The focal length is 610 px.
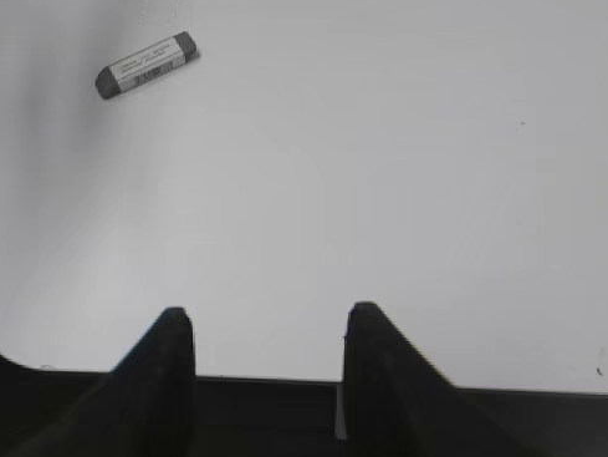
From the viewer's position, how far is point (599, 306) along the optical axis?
341 millimetres

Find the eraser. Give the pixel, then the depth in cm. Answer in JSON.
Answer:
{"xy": [147, 65], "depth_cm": 36.5}

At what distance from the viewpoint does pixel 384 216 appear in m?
0.351

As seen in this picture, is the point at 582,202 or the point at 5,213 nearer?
the point at 5,213

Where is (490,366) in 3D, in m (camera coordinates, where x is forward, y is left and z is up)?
(0.325, -0.097, -0.072)

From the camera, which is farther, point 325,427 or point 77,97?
point 77,97

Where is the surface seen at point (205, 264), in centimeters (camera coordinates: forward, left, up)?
(33.3, 5.4, -2.0)

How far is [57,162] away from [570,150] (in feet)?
0.994

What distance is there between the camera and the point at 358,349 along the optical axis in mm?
106

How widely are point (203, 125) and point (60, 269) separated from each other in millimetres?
116

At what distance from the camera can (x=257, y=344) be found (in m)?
0.320

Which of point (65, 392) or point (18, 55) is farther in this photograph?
point (18, 55)

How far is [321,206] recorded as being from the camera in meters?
0.350

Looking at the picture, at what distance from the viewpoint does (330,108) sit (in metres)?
0.374

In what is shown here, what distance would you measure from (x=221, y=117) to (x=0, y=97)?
5.23 inches

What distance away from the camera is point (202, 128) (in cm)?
36.3

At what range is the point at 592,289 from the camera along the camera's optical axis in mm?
344
